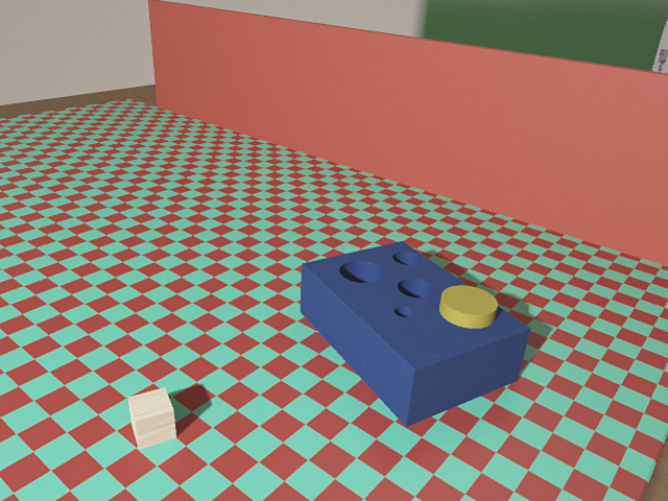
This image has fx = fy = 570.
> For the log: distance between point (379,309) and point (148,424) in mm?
231
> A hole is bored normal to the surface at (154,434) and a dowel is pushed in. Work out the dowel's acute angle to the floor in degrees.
0
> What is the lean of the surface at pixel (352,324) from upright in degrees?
0
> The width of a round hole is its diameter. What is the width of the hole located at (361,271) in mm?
49
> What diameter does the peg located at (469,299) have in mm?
54
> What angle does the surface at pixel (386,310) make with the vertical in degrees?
90
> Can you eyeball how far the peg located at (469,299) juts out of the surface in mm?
15
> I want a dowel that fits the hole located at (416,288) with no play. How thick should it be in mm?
40
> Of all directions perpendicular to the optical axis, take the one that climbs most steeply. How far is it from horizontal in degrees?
63
